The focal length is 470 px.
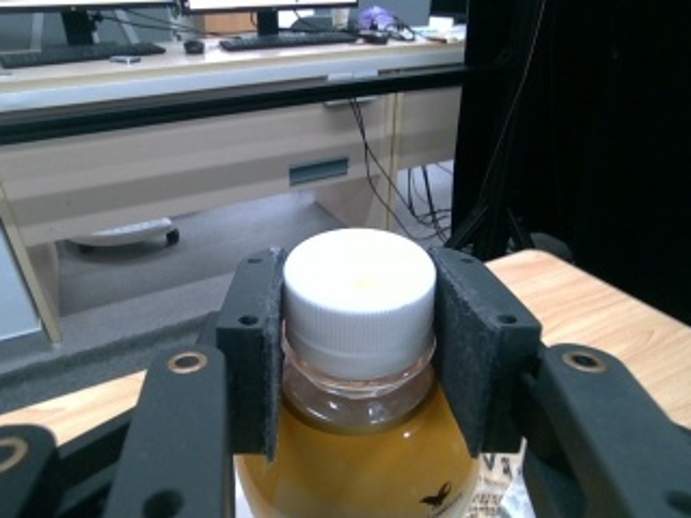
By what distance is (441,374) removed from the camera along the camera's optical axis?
3.46 inches

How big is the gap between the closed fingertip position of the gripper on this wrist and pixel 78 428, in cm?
36.5

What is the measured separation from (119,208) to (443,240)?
4.006 ft

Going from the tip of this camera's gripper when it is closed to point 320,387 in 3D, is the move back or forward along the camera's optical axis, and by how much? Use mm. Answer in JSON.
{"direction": "back", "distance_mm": 33}

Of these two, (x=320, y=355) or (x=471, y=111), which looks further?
(x=471, y=111)

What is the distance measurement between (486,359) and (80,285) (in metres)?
1.823

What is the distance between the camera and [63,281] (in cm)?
163.4

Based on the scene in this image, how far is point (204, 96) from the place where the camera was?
98.1 centimetres

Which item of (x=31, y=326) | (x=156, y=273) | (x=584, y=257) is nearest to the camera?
(x=31, y=326)

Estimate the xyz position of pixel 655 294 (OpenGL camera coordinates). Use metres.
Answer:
(0.881, -0.102, -1.407)

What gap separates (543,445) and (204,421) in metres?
0.048

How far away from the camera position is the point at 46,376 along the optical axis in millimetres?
1237

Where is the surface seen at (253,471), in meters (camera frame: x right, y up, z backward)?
(-0.018, -0.040, -0.088)

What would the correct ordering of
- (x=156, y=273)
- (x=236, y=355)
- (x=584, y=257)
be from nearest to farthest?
(x=236, y=355) → (x=584, y=257) → (x=156, y=273)

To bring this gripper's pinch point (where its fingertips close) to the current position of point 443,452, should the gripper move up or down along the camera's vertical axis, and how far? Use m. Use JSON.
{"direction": "down", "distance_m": 0.026}

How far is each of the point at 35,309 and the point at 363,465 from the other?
4.960ft

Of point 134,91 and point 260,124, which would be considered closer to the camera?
point 134,91

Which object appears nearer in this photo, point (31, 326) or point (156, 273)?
point (31, 326)

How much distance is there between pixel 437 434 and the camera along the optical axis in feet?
0.275

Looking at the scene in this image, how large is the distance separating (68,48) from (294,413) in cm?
165.6

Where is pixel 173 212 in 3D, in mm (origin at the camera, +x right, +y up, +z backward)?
(-520, 140, -1379)

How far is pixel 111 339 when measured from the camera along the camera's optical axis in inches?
54.08

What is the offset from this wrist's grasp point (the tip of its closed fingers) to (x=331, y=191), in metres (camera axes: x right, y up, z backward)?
(-0.067, 0.309, -1.969)

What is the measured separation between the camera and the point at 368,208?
1.845 m

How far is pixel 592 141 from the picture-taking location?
57.72 inches

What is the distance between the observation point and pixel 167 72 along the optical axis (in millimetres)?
1166

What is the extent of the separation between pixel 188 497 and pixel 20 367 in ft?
5.068
